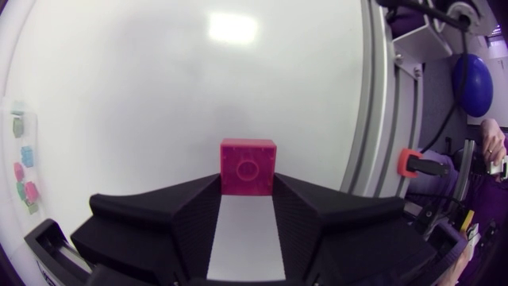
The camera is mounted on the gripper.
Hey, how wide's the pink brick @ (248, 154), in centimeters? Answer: 3.1cm
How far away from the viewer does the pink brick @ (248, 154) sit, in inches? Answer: 4.0in
